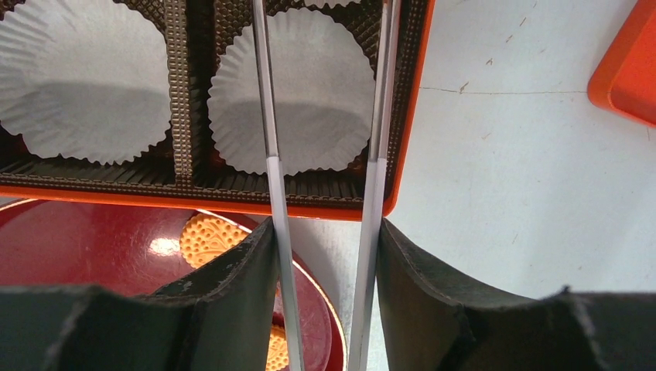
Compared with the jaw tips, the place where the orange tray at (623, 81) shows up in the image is higher.
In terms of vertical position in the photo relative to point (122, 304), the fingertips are further up.
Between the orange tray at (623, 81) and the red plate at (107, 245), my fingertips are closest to the red plate.
